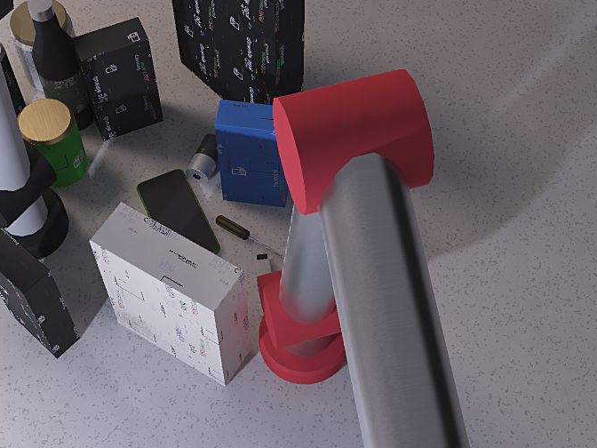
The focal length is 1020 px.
Measured from the camera, the surface at (231,94) is 1.42 metres away.
Measured from the camera, the bottle at (58,62) is 1.30 metres away.
Measured from the camera, the surface at (306,194) is 0.69 metres away.
Measured from the camera, the box at (174,292) is 1.08 metres away.
